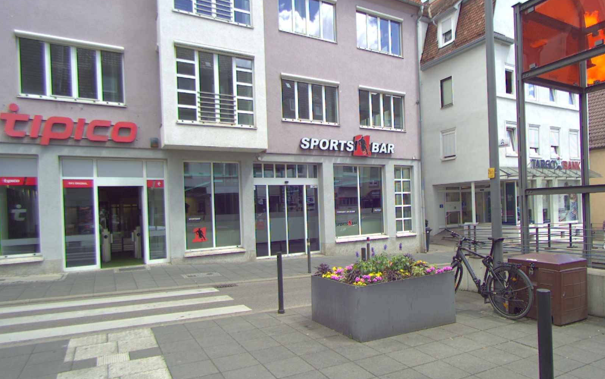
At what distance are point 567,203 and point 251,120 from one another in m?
20.4

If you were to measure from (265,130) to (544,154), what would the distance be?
1678cm

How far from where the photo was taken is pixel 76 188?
417 inches

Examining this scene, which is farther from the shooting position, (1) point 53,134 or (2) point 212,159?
(2) point 212,159

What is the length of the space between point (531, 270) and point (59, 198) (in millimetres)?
11070

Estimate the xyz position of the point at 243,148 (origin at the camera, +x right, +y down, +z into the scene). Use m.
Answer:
(-1.89, -1.28, 12.29)

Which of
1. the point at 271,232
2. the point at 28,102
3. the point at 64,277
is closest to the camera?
the point at 64,277

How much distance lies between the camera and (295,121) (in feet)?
44.0

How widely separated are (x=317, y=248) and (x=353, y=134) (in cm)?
438

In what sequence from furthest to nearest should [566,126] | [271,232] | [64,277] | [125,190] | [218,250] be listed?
1. [566,126]
2. [125,190]
3. [271,232]
4. [218,250]
5. [64,277]

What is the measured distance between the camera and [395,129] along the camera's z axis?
15.4 m

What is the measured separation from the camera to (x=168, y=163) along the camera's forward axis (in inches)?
450

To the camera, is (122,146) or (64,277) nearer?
(64,277)

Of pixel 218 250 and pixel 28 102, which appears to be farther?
pixel 218 250

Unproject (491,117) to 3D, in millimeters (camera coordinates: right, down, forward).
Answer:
(2803, -1030, 5408)

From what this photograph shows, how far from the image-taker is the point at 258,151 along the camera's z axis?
41.7ft

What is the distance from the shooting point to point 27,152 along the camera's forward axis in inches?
399

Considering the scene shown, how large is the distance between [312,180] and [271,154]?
1.94 m

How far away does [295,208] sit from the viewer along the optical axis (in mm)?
13700

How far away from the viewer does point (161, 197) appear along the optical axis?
446 inches

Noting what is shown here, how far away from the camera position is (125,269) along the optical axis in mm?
10043

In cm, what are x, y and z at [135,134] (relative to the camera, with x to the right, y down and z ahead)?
(-473, -149, 1103)

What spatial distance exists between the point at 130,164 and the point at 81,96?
80.4 inches
